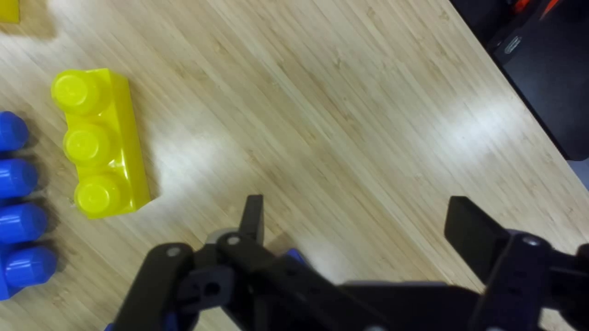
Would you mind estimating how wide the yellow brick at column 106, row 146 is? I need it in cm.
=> 5.2 centimetres
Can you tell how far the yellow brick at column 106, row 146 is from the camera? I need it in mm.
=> 211 millimetres
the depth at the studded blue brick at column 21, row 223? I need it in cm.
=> 22.3 centimetres
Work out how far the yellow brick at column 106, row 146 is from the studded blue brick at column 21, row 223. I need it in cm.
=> 8.1 centimetres
